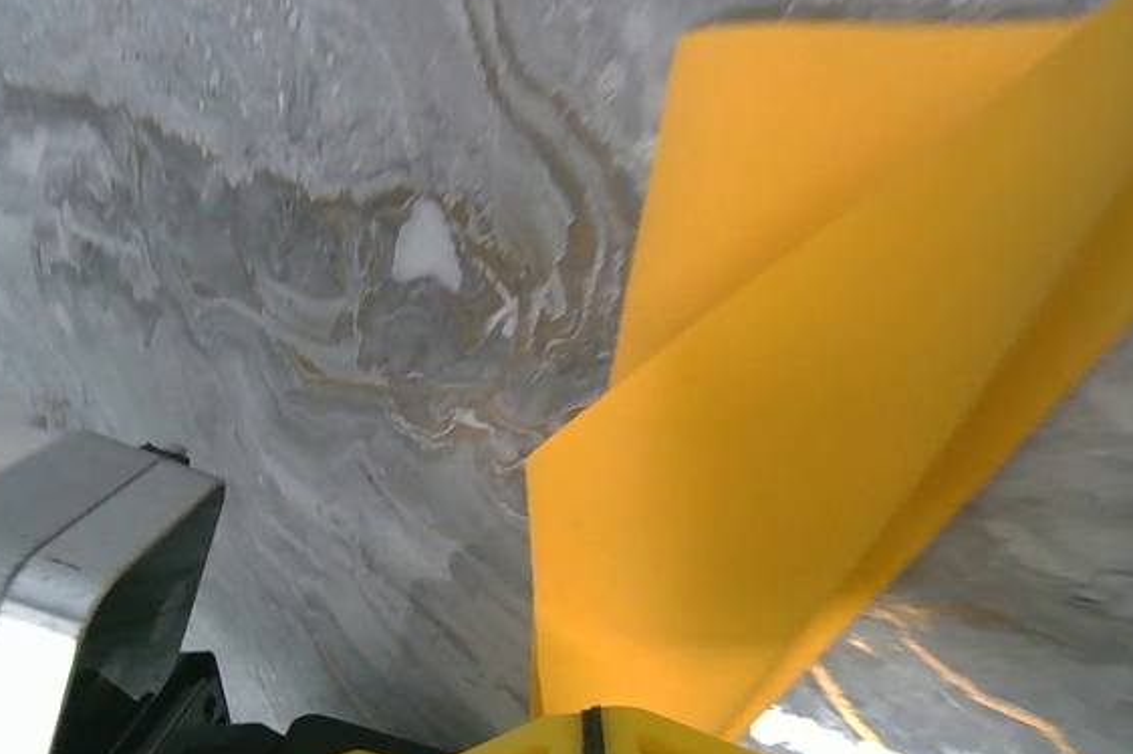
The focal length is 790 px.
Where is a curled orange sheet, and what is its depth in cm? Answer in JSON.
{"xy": [910, 224], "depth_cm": 9.8}
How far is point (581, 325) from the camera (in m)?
0.142
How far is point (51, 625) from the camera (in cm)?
9.4
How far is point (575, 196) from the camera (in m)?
0.140
